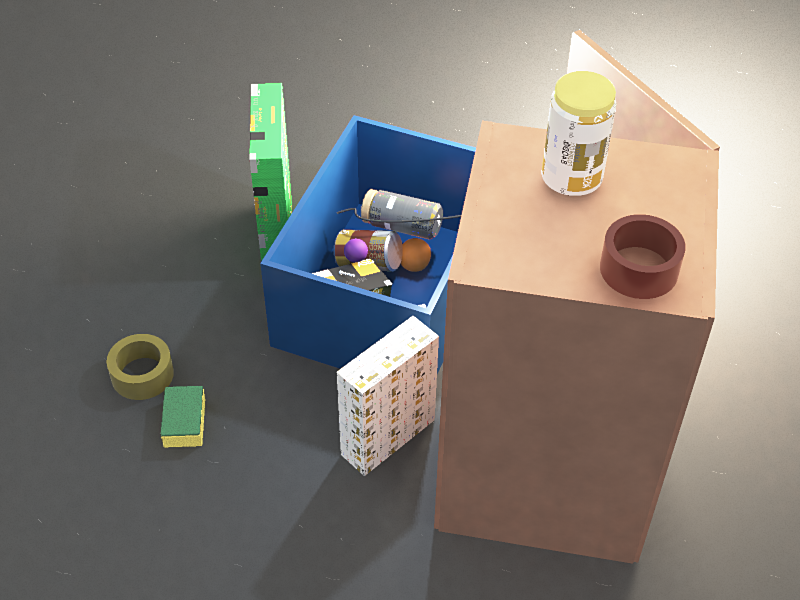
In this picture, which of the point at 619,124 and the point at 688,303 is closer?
the point at 688,303

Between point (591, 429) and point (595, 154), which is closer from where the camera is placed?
point (595, 154)

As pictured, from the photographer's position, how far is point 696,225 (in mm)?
1576

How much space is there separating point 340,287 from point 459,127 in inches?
28.17

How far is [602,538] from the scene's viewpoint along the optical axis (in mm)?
1887

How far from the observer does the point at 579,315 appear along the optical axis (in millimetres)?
1512

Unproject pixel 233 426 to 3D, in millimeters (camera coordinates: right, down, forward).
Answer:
(-282, 215, 2090)

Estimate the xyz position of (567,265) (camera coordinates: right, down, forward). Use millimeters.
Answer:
(208, -43, 1529)

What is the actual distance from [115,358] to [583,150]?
3.178 ft

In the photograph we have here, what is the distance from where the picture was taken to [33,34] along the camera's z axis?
2787 mm

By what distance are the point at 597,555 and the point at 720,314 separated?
573 millimetres

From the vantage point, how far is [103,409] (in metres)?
2.111

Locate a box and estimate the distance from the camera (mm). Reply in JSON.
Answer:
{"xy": [269, 163], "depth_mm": 2088}

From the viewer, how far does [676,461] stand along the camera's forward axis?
6.727ft

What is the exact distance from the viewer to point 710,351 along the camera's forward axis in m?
2.204

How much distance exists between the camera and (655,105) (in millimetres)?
1738

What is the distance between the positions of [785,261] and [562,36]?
2.564ft

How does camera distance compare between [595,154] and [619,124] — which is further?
[619,124]
